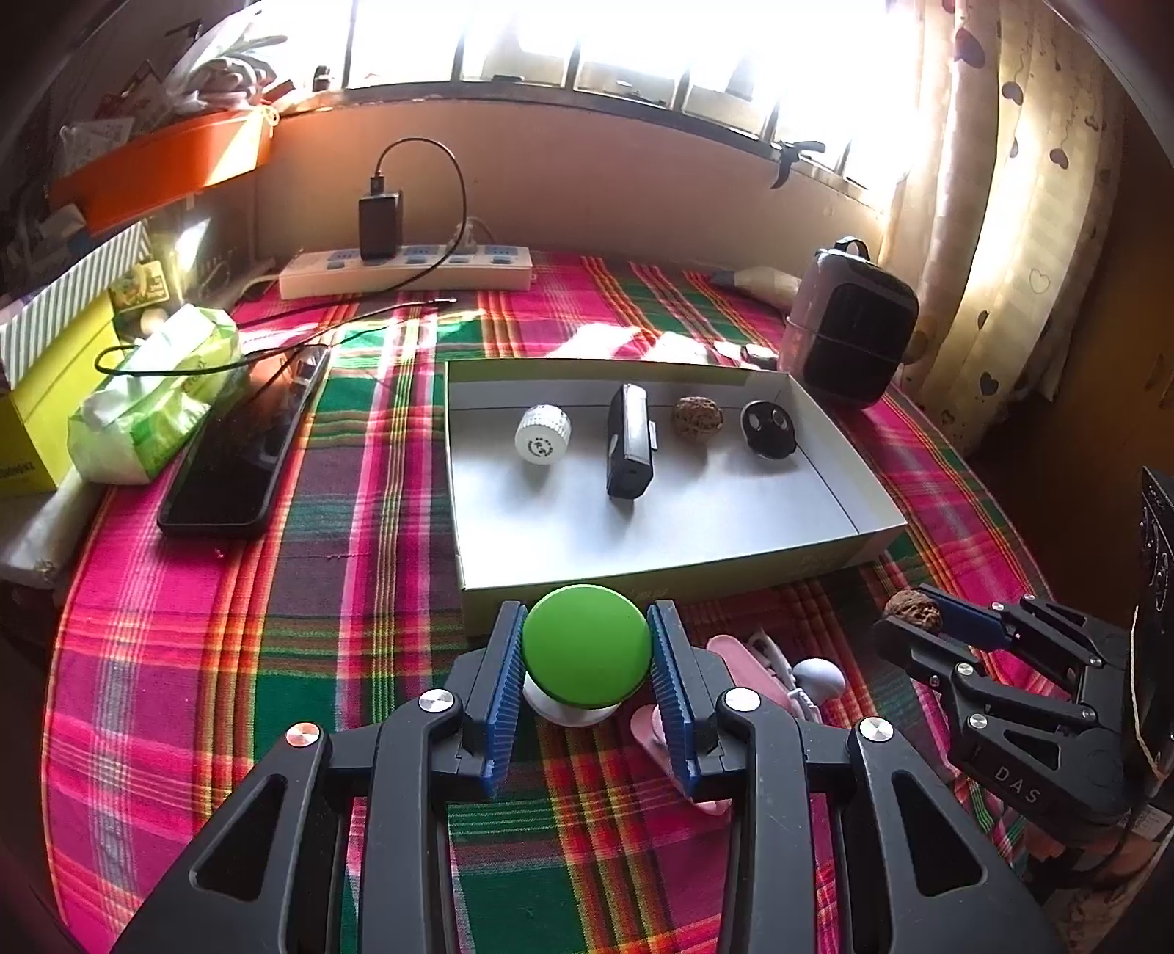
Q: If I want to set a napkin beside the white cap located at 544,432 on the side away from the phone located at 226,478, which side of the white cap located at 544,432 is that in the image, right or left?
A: right
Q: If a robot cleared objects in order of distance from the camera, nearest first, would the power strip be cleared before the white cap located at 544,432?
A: no
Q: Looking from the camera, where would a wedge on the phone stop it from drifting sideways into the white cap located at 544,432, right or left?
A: right
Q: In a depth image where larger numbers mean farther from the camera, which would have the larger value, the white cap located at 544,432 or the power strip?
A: the power strip
